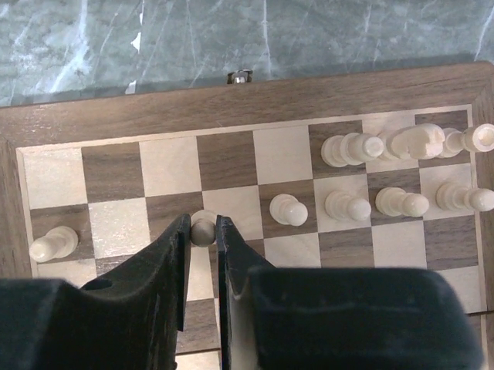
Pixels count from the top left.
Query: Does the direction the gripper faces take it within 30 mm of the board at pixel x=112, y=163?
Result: No.
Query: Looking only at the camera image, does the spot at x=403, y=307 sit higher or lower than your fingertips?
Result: Lower.
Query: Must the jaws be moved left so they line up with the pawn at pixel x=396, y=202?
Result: No.
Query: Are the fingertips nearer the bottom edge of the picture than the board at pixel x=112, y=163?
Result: Yes.
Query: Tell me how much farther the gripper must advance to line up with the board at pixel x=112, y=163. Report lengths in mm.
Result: 41 mm.
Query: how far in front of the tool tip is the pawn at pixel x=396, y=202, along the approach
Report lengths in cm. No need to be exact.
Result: 2 cm.
